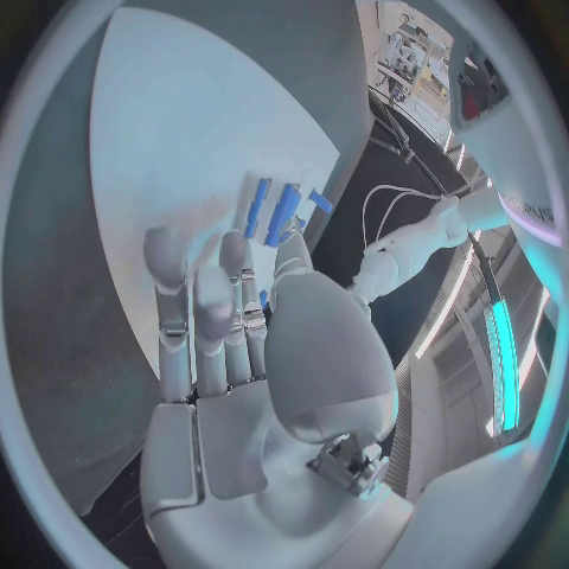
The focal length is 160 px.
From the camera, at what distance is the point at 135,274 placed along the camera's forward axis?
0.256 ft

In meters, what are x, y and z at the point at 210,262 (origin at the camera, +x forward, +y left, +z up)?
(0.144, 0.065, 0.016)

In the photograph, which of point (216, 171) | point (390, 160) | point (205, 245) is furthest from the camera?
point (390, 160)

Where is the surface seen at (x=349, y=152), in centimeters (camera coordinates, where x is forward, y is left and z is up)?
(36.3, -19.6, 29.4)

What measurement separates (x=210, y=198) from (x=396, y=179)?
0.84 metres

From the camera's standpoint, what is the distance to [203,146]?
0.08 metres

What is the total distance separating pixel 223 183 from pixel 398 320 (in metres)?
1.29

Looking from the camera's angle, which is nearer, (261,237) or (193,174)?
(193,174)

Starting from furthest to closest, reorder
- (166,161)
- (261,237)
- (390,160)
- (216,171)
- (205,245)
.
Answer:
1. (390,160)
2. (261,237)
3. (205,245)
4. (216,171)
5. (166,161)

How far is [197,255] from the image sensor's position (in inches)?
4.85

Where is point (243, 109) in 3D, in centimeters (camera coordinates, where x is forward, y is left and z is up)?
(8.1, 2.4, 9.4)

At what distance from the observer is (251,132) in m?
0.10

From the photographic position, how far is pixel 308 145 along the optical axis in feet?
0.58

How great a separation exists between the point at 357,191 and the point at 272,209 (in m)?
0.73

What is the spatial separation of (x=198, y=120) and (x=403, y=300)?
1.27 meters

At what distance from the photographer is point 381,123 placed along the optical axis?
0.51 m

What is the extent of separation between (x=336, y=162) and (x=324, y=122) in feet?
0.53

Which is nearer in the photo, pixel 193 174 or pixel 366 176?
pixel 193 174

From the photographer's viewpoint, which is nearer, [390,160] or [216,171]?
[216,171]

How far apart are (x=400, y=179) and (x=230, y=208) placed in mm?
821

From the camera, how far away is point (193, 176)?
3.24 inches

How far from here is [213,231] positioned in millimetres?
126

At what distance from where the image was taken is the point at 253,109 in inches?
3.41
